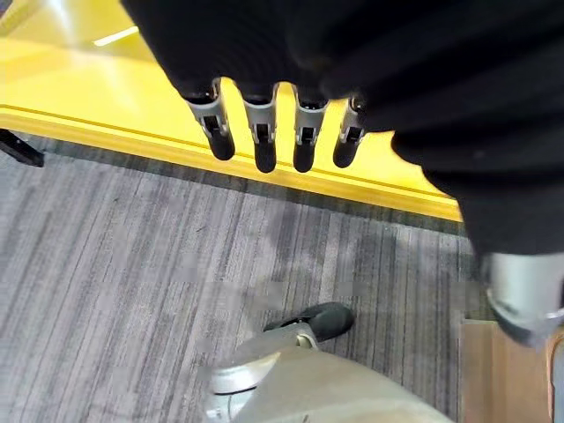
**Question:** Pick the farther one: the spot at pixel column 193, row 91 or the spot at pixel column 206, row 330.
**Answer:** The spot at pixel column 206, row 330

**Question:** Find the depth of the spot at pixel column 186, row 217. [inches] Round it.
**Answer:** ~24 inches

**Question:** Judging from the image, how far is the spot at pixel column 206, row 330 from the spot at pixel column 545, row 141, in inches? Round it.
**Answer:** ~23 inches

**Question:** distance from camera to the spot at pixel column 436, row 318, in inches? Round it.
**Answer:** ~23 inches

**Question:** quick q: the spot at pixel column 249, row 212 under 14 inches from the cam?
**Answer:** No

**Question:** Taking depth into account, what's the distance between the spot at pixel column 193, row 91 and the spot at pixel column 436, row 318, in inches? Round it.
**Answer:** ~25 inches

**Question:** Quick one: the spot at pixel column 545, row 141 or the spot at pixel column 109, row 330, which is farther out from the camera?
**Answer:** The spot at pixel column 109, row 330

